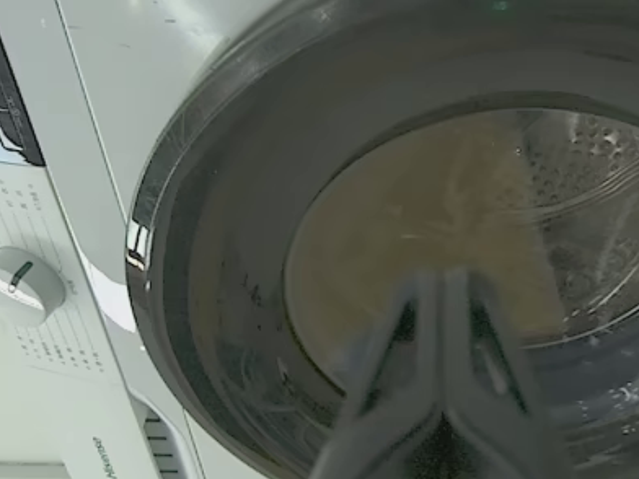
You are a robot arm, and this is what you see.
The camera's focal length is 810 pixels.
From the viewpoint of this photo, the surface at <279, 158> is 431 millimeters away.
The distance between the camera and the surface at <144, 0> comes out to 420 millimeters.
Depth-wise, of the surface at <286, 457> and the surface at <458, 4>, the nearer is the surface at <458, 4>.
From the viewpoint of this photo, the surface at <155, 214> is 446 millimeters away.
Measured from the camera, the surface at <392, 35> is 366 millimeters away.
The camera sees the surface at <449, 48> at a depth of 372 millimeters.
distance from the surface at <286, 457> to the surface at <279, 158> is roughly 257 millimeters
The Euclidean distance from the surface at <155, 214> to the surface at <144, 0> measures 109 millimeters.
